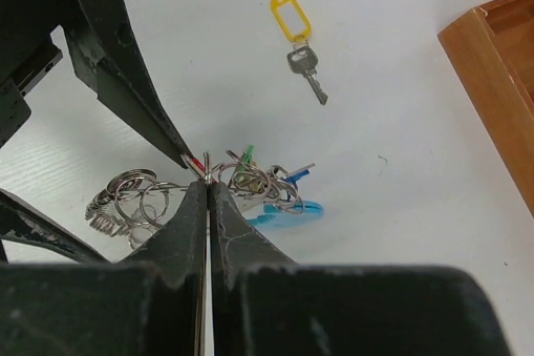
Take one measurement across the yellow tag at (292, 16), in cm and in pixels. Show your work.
Actual span ~ 2.3 cm
Opposite edges: (279, 24), (302, 11)
Apparent span = sqrt((302 - 279)**2 + (24 - 11)**2) = 26 px
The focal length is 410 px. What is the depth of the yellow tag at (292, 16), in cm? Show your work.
Distance from the camera = focal length * actual span / apparent span = 410 * 2.3 / 26 = 36.3 cm
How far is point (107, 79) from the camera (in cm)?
17.4
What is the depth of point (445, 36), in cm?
34.7
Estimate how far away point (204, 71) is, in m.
0.344
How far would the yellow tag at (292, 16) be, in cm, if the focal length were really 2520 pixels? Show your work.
Distance from the camera = focal length * actual span / apparent span = 2520 * 2.3 / 26 = 222.9 cm
